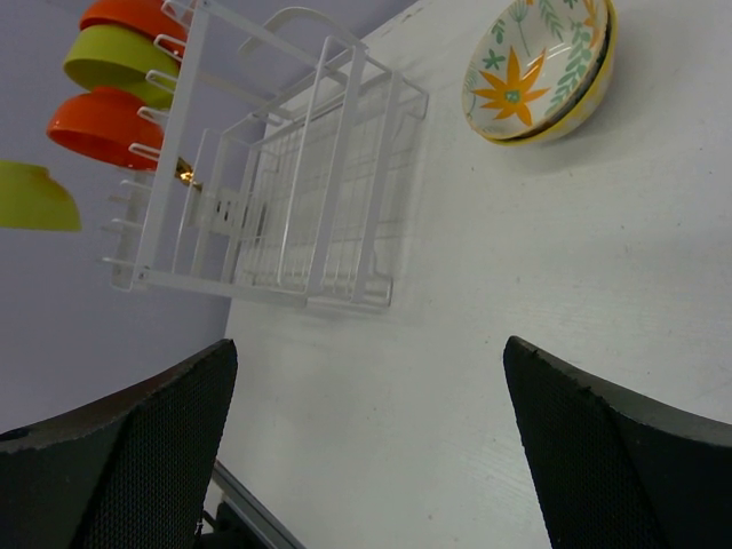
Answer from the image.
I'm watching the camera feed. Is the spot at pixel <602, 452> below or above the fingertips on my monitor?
Below
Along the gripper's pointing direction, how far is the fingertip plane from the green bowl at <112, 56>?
342mm
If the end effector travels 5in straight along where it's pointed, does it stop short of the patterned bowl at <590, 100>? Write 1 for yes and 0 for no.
1
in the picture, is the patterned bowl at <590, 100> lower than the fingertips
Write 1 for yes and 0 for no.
0
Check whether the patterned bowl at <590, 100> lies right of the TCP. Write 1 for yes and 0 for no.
1
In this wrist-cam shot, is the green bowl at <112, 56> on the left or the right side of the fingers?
Left
